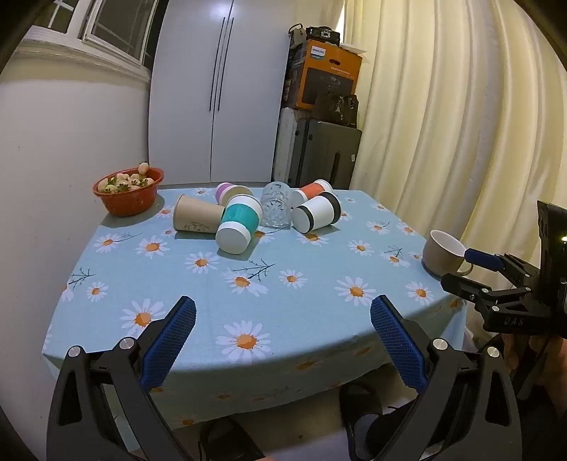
If a spotlight sweeping sideways lit the teal-banded cup located at (241,220) first and then the beige mug located at (443,251), which way was it moving, right or left? Answer: right
A point further along the ray from the beige mug located at (443,251) past the teal-banded cup located at (241,220) lies on which side of the teal-banded cup located at (241,220), left or right? Answer: left
